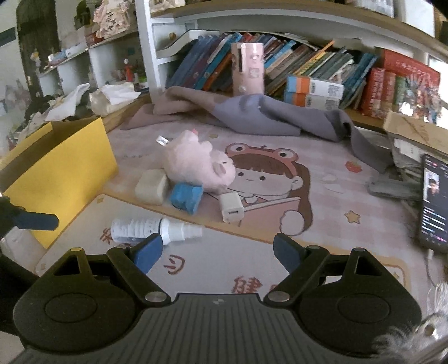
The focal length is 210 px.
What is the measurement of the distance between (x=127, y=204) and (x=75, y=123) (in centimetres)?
22.4

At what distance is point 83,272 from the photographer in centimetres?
6.1

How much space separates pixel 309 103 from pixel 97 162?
49.9 cm

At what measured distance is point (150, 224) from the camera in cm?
23.6

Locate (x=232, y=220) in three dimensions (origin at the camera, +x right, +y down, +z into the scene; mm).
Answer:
(21, 43, 273)

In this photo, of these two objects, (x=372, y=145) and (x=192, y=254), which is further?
(x=372, y=145)

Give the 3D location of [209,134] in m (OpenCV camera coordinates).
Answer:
(-0.016, -0.118, 0.468)

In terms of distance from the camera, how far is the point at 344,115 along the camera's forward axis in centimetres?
38.9

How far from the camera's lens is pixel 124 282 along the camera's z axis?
0.062 metres

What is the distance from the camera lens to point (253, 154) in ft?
1.296

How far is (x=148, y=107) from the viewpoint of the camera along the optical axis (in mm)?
544

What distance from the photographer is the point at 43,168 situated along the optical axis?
0.227 m

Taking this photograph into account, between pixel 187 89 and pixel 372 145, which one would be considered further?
pixel 187 89

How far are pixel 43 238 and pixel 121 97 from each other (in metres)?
0.404

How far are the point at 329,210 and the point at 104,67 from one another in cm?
105.8

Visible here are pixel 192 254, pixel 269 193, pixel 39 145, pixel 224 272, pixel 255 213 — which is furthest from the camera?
pixel 39 145

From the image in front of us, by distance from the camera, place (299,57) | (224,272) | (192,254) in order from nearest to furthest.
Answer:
(224,272) → (192,254) → (299,57)

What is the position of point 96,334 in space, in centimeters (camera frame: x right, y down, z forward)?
(-2.8, 3.5, 3.4)

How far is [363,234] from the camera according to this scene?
0.231 m

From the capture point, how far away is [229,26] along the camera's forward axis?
0.598m

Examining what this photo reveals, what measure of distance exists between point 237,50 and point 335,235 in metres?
0.455

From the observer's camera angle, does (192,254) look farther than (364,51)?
No

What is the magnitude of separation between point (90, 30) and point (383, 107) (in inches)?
46.57
